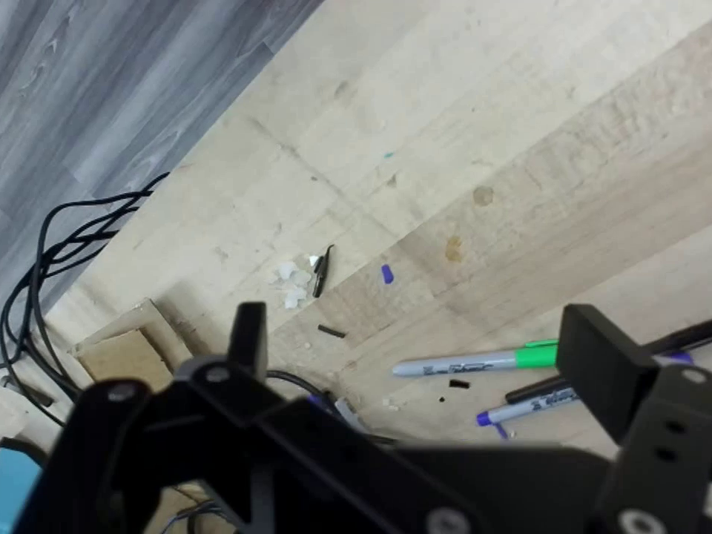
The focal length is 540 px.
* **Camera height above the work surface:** 0.323 m.
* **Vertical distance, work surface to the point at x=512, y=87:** 0.000 m.
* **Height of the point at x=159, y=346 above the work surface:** 0.021 m.
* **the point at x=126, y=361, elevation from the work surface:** 0.033 m.
